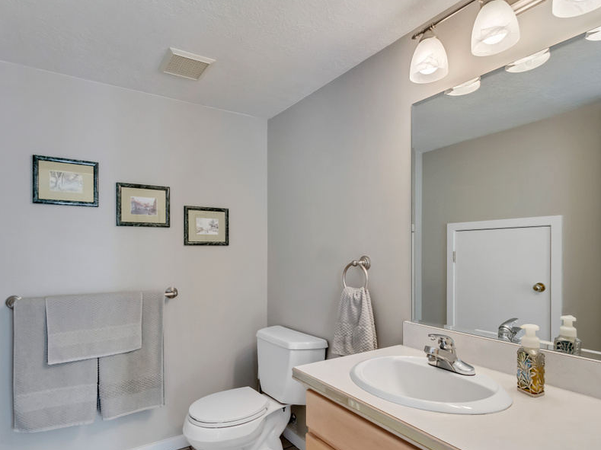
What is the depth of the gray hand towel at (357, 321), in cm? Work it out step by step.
Edges: (350, 286), (350, 355)
Real size ≈ 34.0 cm
Apparent size = 355 − 286 = 69 px
Focal length ≈ 370 px
Distance from the camera = focal length × real size / apparent size = 370 × 34.0 / 69 = 182.3 cm
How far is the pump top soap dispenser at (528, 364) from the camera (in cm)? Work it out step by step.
Edges: (530, 323), (530, 395)
Real size ≈ 20.9 cm
Apparent size = 395 − 323 = 72 px
Distance from the camera = focal length × real size / apparent size = 370 × 20.9 / 72 = 107.4 cm
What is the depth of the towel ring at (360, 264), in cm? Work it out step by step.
Edges: (366, 255), (366, 289)
Real size ≈ 17.1 cm
Apparent size = 289 − 255 = 34 px
Distance from the camera = focal length × real size / apparent size = 370 × 17.1 / 34 = 186.1 cm
